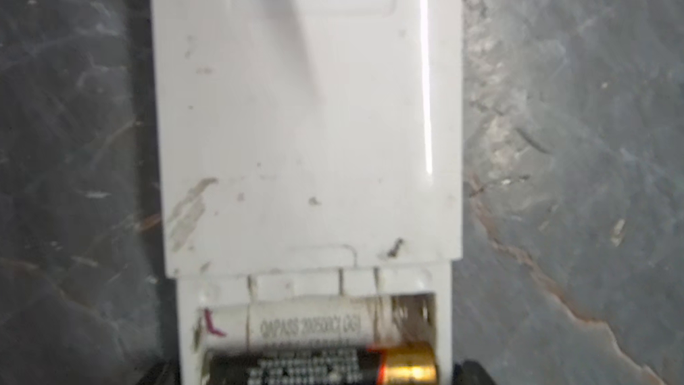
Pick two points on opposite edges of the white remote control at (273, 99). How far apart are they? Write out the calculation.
Real size ~ 5.4 cm
Opposite edges: (155, 99), (462, 99)
Apparent size = 462 - 155 = 307 px
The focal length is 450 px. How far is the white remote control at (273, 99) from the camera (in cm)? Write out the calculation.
Distance = focal length * real size / apparent size = 450 * 5.4 / 307 = 7.9 cm
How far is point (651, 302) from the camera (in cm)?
10.7
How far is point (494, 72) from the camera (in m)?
0.100
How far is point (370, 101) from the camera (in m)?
0.080
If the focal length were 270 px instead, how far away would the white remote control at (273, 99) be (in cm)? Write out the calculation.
Distance = focal length * real size / apparent size = 270 * 5.4 / 307 = 4.7 cm
